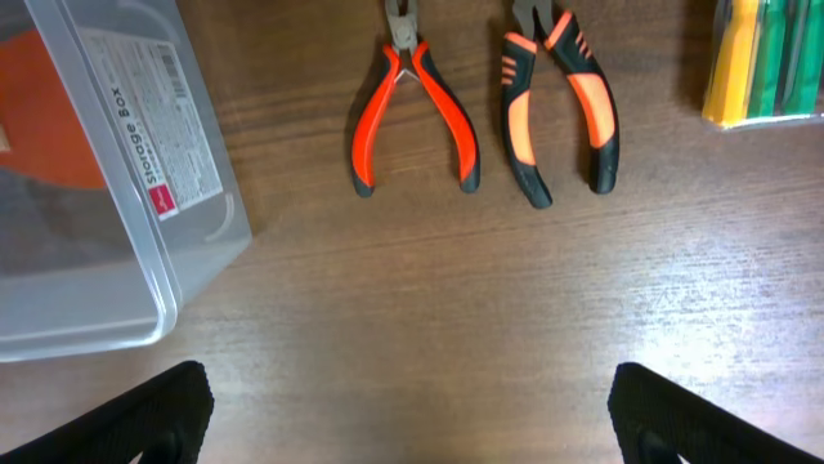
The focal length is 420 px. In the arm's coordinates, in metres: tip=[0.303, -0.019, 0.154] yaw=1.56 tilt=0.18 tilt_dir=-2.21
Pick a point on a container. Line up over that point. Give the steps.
Container: pixel (168, 221)
Where the gripper would land: (449, 202)
Error right in the image: about -0.124 m
Error up in the image: about 0.006 m (measured parallel to the ground, though from here the point appears below the landing spot)
Image right, in the arm's axes = (cos(yaw), sin(yaw)) = (cos(1.56), sin(1.56)) = (0.011, 1.000)
Image up, in the arm's axes = (-sin(yaw), cos(yaw)) = (-1.000, 0.011)
Move = error right * image right + error up * image up = -0.124 * (0.011, 1.000) + 0.006 * (-1.000, 0.011) = (-0.007, -0.124) m
Goal = tip + move = (0.303, -0.019) + (-0.007, -0.124) = (0.296, -0.143) m
Distance to move = sqrt((-0.007)^2 + (-0.124)^2) = 0.124 m
Lined up to begin with (within 0.02 m)? 0.124 >= 0.02, so no
